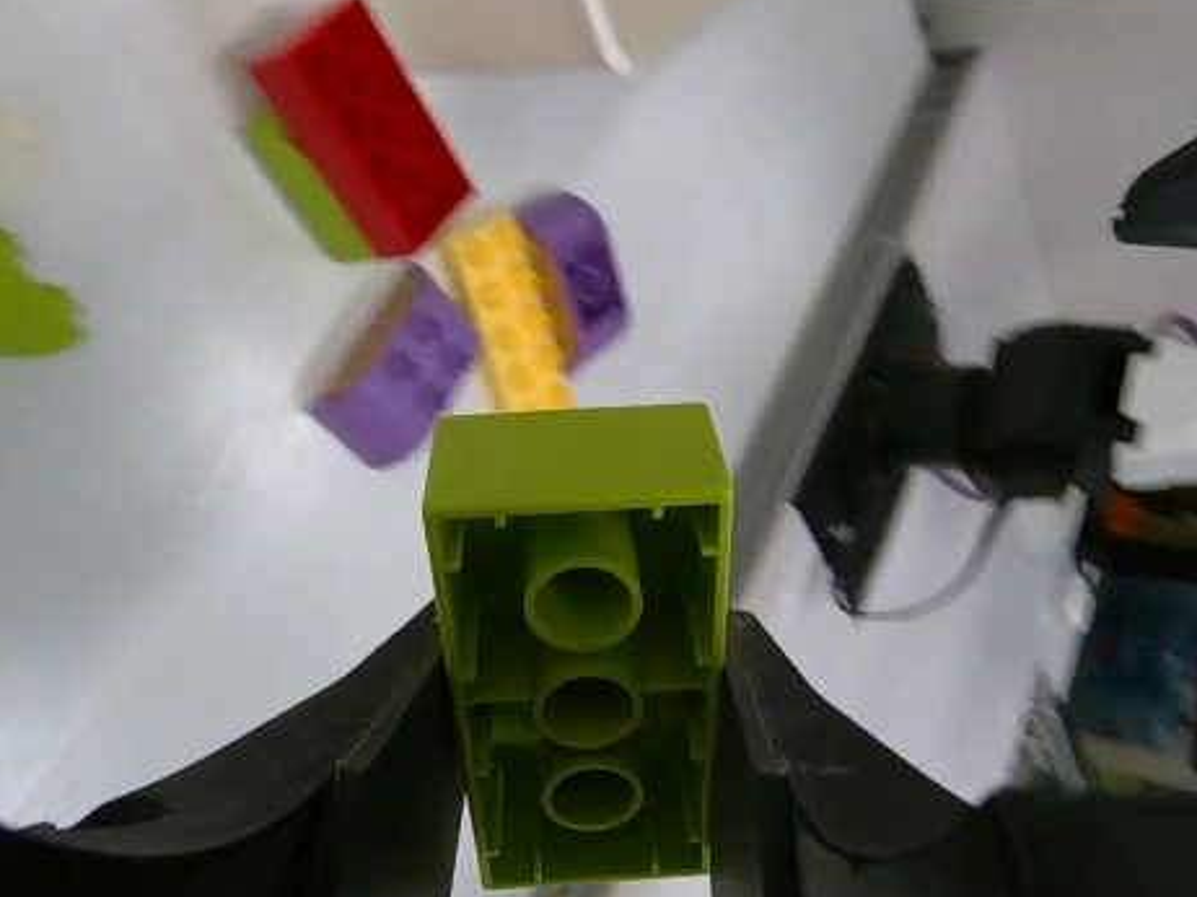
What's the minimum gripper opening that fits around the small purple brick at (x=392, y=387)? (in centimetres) 3.4 cm.
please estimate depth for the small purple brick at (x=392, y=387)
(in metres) 0.316 m.
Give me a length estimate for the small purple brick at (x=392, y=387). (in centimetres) 5.8 cm.
